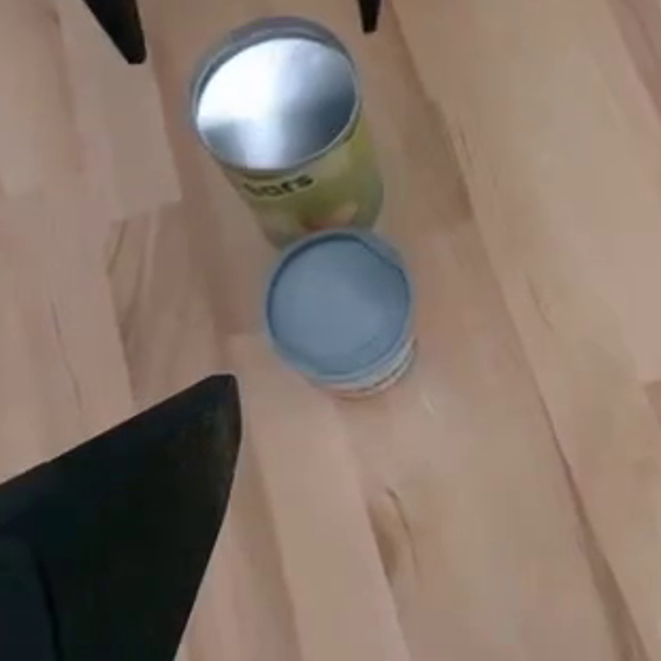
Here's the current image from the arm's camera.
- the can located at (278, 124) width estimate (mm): 59
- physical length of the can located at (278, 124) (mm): 86
